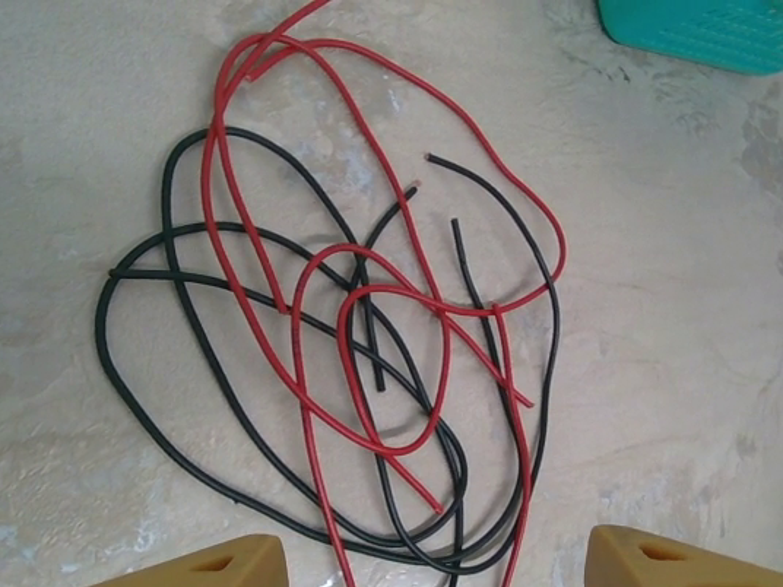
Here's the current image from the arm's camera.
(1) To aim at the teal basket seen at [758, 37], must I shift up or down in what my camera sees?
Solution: up
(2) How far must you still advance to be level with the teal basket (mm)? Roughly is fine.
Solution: 333
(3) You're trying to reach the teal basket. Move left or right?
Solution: right
